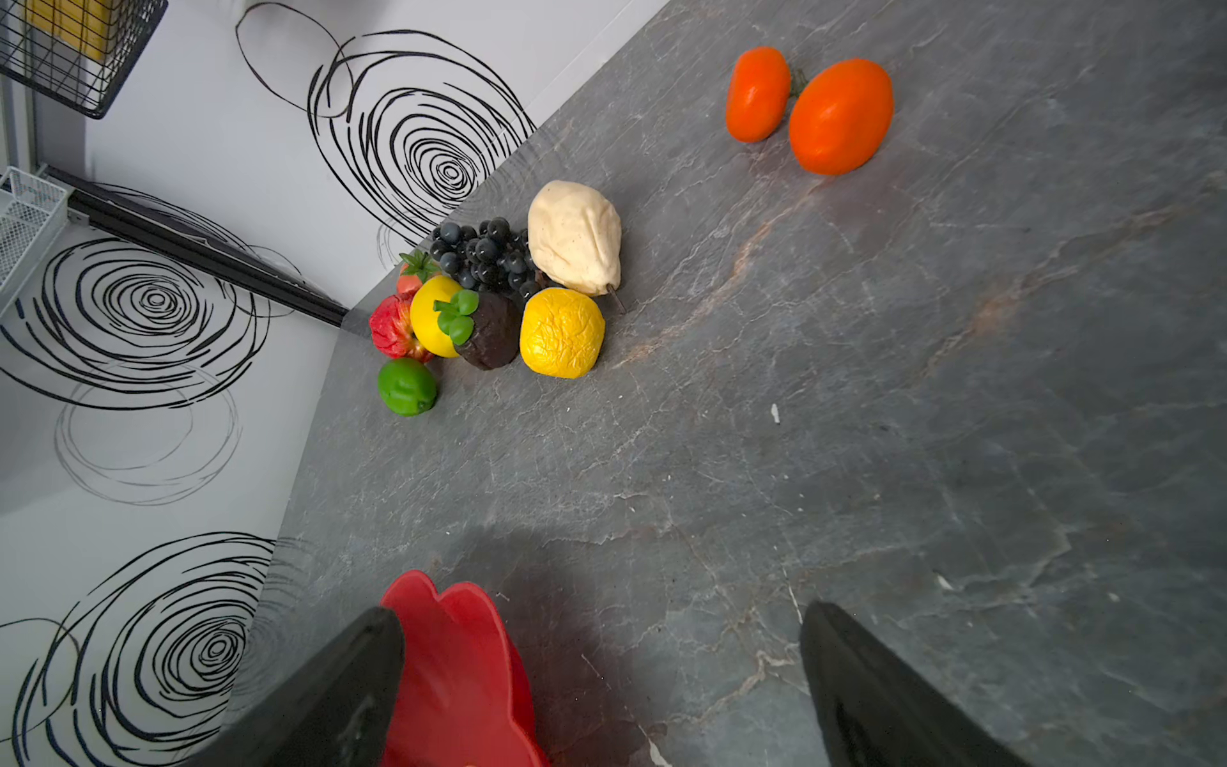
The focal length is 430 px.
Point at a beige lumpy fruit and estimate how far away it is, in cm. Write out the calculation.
Pixel: (572, 216)
Opposite edges: (529, 237), (620, 238)
Apparent size = √((620 - 529)² + (238 - 237)²) = 91 px
Physical size ≈ 6.3 cm
Depth = focal length × physical size / apparent size = 430 × 6.3 / 91 = 29.8 cm
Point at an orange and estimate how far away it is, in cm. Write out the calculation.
Pixel: (845, 102)
Opposite edges: (799, 95), (884, 138)
Apparent size = √((884 - 799)² + (138 - 95)²) = 95 px
Physical size ≈ 4.2 cm
Depth = focal length × physical size / apparent size = 430 × 4.2 / 95 = 19.0 cm
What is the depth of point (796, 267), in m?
0.217
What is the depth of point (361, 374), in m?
0.639
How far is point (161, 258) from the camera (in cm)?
69.7
